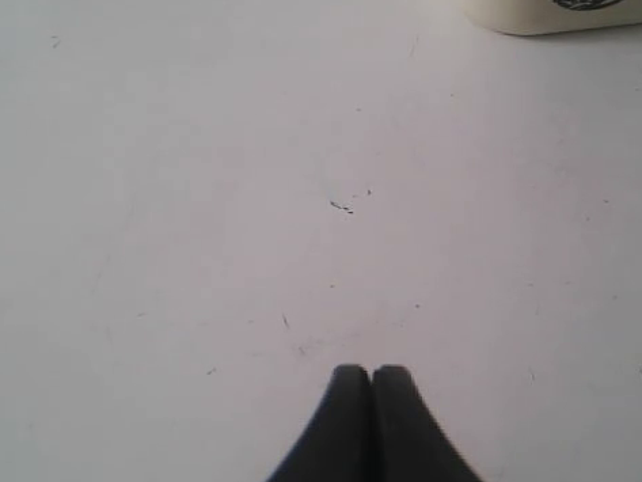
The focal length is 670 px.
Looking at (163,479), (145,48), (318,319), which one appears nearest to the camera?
(163,479)

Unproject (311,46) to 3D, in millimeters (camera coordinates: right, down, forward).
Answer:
(-6, -133, 458)

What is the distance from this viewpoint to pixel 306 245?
334 mm

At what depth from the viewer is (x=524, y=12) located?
42.6 cm

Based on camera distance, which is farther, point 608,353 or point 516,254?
point 516,254

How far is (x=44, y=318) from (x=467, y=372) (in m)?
0.193

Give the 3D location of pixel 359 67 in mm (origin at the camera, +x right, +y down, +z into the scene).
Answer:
(25, -114, 438)

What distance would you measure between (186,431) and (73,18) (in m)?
0.364

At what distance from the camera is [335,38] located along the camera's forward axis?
1.514ft

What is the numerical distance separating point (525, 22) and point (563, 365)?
256 mm

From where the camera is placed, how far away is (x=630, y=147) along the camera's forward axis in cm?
35.9

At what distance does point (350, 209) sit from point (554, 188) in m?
0.107

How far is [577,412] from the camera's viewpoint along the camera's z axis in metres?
0.251

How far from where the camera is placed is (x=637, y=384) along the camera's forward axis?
0.257 meters

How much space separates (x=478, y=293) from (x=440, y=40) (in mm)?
215

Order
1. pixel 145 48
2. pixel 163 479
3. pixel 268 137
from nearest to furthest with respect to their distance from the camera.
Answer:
pixel 163 479
pixel 268 137
pixel 145 48

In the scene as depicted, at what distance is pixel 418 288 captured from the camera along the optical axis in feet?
1.004

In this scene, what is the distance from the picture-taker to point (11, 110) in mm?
438

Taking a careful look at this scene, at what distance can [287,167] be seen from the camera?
377 millimetres

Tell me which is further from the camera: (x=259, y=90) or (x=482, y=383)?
(x=259, y=90)

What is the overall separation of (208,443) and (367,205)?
14.7 centimetres

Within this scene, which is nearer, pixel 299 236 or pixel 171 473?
pixel 171 473

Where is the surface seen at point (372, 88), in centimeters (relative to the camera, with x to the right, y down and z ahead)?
(3.3, -9.6, 42.1)
